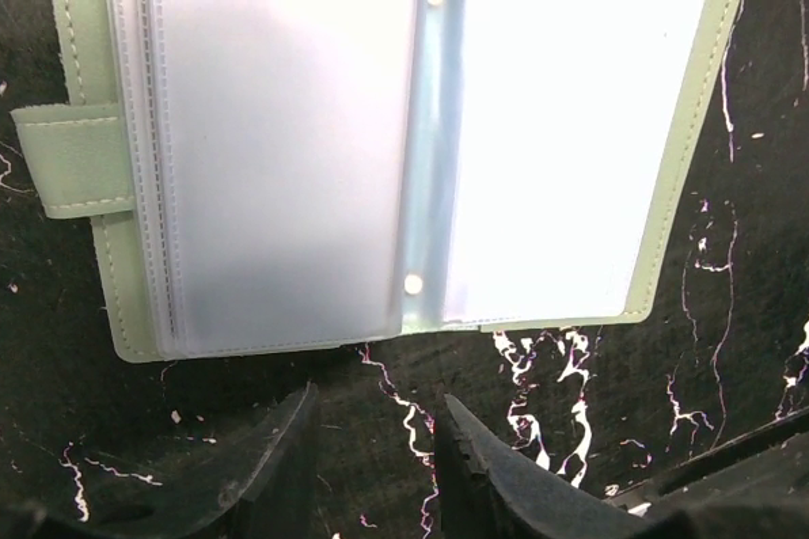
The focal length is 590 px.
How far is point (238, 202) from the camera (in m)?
0.131
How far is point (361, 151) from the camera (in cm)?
13.3
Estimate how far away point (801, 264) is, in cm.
21.5
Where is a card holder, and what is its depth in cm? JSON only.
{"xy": [382, 169], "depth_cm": 13.7}
